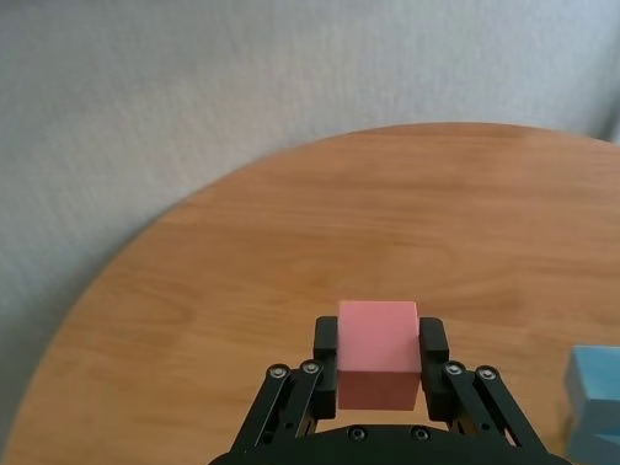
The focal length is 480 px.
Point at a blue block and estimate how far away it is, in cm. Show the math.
Location: (607, 379)
Opposite edges: (610, 347), (610, 434)
Size in the image = 434 - 347 = 87 px
Actual size: about 4.1 cm
Depth = focal length * actual size / size in the image = 480 * 4.1 / 87 = 22.6 cm
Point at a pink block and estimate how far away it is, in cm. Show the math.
Location: (377, 330)
Opposite edges: (379, 302), (379, 409)
Size in the image = 409 - 302 = 107 px
Actual size: about 4.1 cm
Depth = focal length * actual size / size in the image = 480 * 4.1 / 107 = 18.4 cm
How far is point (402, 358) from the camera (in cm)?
17.0
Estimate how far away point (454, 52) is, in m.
0.788
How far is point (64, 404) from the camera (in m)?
0.319
